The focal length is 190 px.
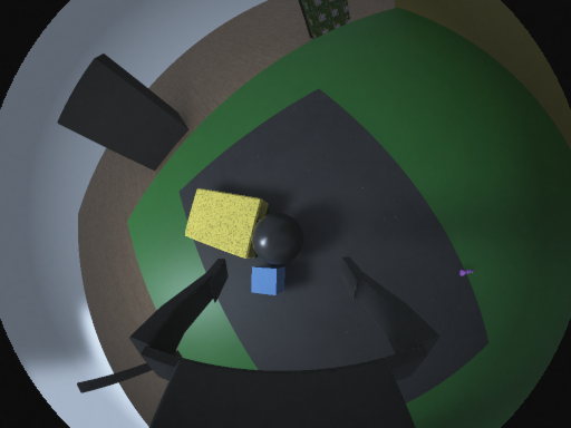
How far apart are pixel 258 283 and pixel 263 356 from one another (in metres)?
0.117

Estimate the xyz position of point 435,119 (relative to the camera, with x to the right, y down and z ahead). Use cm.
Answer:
(22.8, -14.3, 19.8)

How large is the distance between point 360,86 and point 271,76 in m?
0.176

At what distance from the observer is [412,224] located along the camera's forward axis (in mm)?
189

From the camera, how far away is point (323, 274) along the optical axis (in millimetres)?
210

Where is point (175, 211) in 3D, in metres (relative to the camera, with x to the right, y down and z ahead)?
(-0.201, -0.005, 0.305)

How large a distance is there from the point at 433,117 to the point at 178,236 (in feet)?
1.511

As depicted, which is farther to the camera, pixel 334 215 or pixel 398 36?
pixel 398 36

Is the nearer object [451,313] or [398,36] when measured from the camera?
[451,313]

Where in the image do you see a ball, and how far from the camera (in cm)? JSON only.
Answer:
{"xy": [278, 239], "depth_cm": 17.8}

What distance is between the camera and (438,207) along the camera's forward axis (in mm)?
181

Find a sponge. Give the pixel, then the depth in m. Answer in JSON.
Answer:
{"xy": [225, 221], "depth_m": 0.230}

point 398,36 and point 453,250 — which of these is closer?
point 453,250

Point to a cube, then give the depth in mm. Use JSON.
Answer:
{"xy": [268, 280], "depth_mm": 198}

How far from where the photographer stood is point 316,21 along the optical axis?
108.8 cm

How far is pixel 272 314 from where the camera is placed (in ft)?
0.712

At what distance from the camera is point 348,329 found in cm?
18.6

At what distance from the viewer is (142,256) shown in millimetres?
319

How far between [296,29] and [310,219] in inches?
106.54

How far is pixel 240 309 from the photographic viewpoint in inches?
9.10
